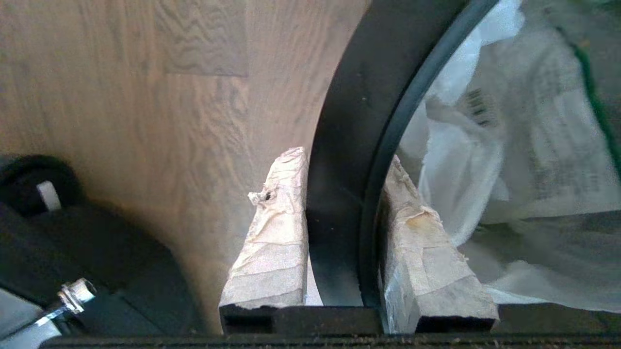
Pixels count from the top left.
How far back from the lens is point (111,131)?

It's roughly 53.7 centimeters from the lens.

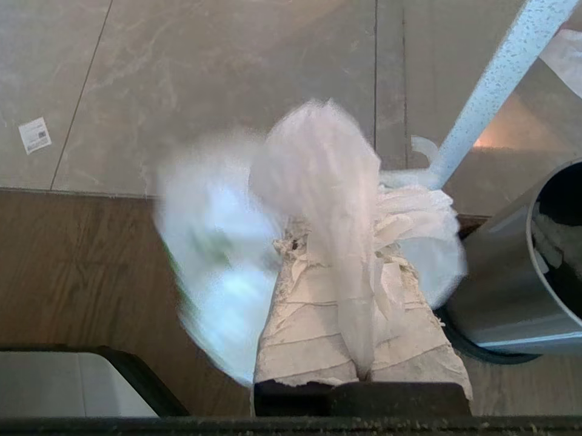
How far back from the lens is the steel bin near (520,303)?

It's roughly 45.7 centimeters from the lens.

